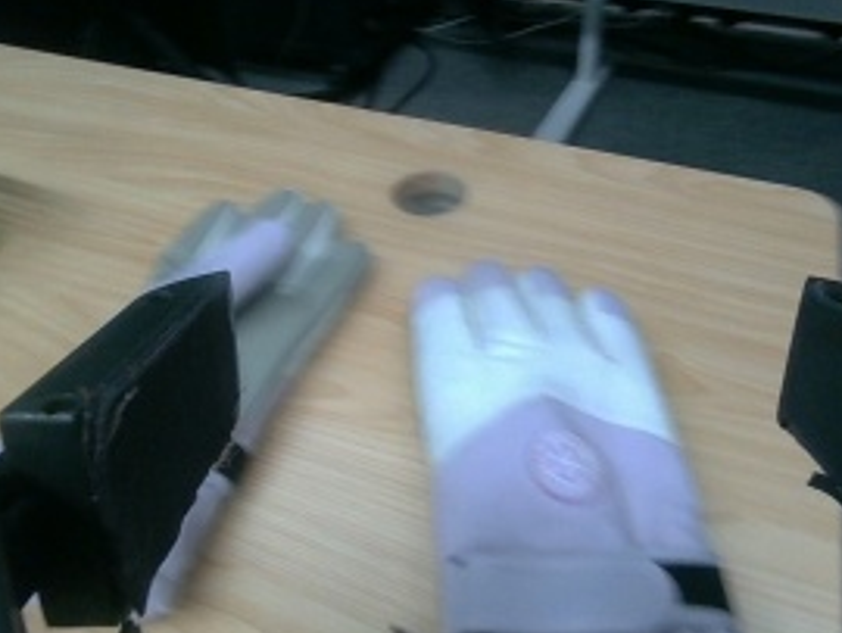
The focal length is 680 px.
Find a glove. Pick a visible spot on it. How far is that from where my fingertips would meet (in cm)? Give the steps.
Where the fingertips would meet: at (495, 319), depth ≈ 11.2 cm
Glove: at (578, 562), depth ≈ 22.6 cm
Forward = object depth - fingertip depth = 22.6 - 11.2 = 11.4 cm
Right of the fingertips ≈ 3.7 cm
Down from the fingertips ≈ 8.8 cm
Distance = √(forward² + right² + down²) = √(11.4² + 3.7² + 8.8²) = 14.9 cm
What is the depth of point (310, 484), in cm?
29.9
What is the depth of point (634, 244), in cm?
40.5
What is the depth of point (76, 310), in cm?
38.5
